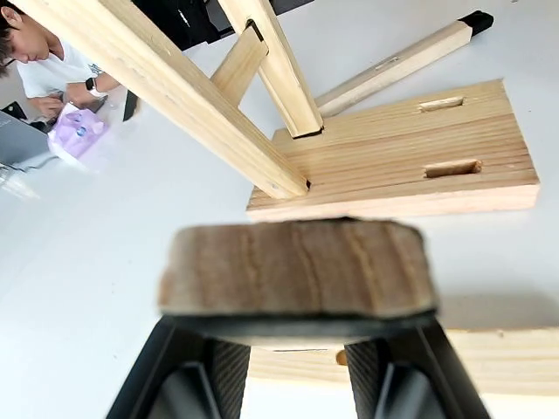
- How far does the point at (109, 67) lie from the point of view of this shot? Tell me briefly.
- Looks like 14.0 cm.
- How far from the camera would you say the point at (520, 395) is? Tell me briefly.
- Roughly 13.0 cm.
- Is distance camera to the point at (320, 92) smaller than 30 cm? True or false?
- False.
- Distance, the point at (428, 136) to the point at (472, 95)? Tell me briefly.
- About 6.0 cm apart.
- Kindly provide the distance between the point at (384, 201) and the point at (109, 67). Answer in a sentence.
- They're about 19.8 cm apart.
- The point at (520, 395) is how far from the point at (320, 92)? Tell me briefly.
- About 38.5 cm, straight-line.
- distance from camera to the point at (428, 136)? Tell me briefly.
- 23.2 cm, roughly.
